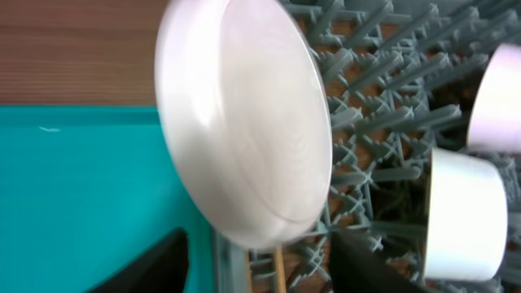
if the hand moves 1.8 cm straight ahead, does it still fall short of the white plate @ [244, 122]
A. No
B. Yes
B
